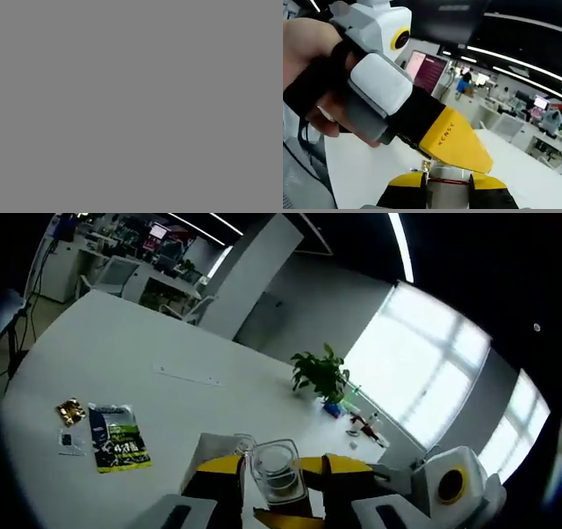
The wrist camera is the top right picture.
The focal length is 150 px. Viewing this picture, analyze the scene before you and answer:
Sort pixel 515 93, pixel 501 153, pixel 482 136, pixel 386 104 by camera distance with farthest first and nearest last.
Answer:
pixel 515 93, pixel 482 136, pixel 501 153, pixel 386 104

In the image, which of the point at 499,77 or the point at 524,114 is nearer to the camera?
the point at 524,114

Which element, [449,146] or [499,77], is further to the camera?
[499,77]

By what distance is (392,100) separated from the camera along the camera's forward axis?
0.075 meters

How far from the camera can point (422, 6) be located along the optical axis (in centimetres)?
77.4

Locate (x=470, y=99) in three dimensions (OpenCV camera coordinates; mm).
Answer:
(924, -103, 2778)

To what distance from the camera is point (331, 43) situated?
0.279ft

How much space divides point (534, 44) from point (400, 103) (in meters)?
4.256

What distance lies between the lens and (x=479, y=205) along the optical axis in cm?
6.0

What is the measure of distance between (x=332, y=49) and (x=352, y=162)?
39.5 cm

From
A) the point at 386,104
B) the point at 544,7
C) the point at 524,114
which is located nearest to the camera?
the point at 386,104

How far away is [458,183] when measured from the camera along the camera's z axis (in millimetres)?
89

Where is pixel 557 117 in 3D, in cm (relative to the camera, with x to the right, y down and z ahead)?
(371.1, 37.4, 283.0)

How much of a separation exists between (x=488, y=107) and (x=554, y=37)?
2.254m

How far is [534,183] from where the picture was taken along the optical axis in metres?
0.508

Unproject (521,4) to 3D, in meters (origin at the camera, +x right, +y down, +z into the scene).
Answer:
(1.711, -1.902, 1.799)

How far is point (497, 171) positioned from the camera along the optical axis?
0.578 metres

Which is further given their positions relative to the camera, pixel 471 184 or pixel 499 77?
pixel 499 77

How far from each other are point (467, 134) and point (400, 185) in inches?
2.10

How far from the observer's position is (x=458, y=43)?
518 mm

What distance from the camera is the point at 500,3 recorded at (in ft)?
7.049

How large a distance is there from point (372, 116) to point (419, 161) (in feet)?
1.559

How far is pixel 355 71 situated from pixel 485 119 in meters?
2.745
